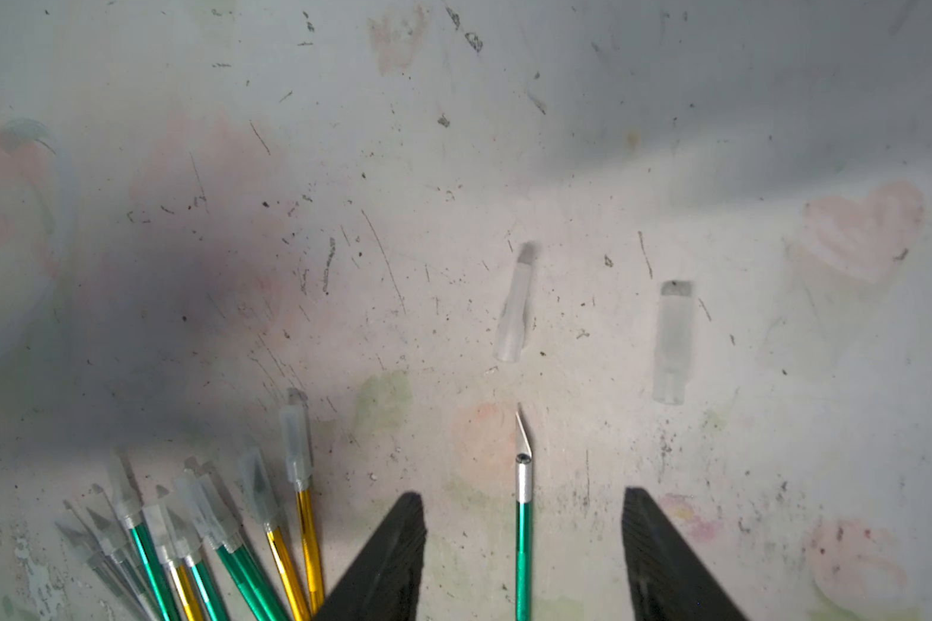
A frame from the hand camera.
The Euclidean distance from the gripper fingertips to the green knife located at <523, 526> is 13 cm.
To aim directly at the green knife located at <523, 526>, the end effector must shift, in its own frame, down.
